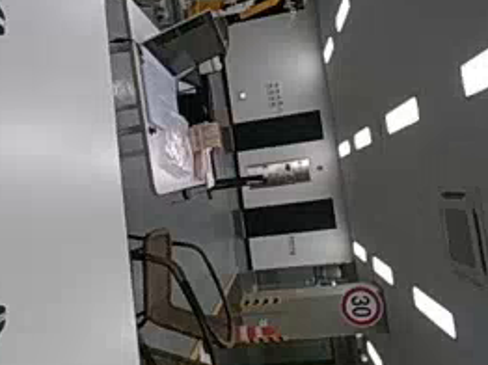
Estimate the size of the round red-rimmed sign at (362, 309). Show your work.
Real size ≈ 45.1 cm
Edges: (362, 285), (362, 326)
Apparent size = 326 - 285 = 41 px
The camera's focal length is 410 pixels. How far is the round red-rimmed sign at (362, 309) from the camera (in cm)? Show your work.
Depth = focal length * real size / apparent size = 410 * 45.1 / 41 = 451.0 cm
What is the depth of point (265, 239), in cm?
984.0
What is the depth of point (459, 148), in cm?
366.7
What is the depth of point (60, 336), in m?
0.422
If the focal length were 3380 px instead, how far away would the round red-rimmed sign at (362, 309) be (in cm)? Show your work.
Depth = focal length * real size / apparent size = 3380 * 45.1 / 41 = 3718.0 cm
